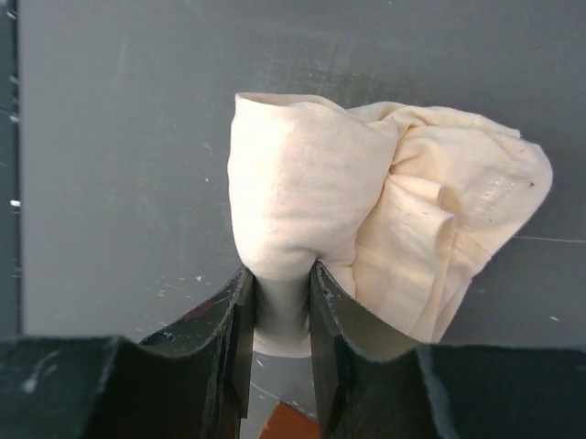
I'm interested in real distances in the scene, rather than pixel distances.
Q1. distance the spot at (x=484, y=242) and the spot at (x=408, y=46)
No need to be exact. Reply in plain English.
A1. The estimated distance from the spot at (x=408, y=46) to the spot at (x=484, y=242) is 3 in.

Q2. Which one is closer to the lens, the spot at (x=512, y=173) or the spot at (x=35, y=148), in this image? Reply in plain English.
A2. In the comparison between the spot at (x=512, y=173) and the spot at (x=35, y=148), the closer to the camera is the spot at (x=512, y=173).

Q3. From this vantage point, how far off is the spot at (x=239, y=243)? No need to be exact. Reply in plain English.
A3. The distance from the camera to the spot at (x=239, y=243) comes out to 5 in.

Q4. In this image, which is closer: the spot at (x=41, y=228) or the spot at (x=394, y=347)? Reply in plain English.
A4. Of the spot at (x=394, y=347) and the spot at (x=41, y=228), the one nearer the lens is the spot at (x=394, y=347).

Q5. The spot at (x=408, y=46) — depth? No need to be exact. Reply in plain English.
A5. Seen from the camera, the spot at (x=408, y=46) lies at a depth of 6 in.

Q6. I want to know how far the spot at (x=484, y=242) is from the camera. No need to be exact. Reply in plain English.
A6. The image puts the spot at (x=484, y=242) at a depth of 5 in.

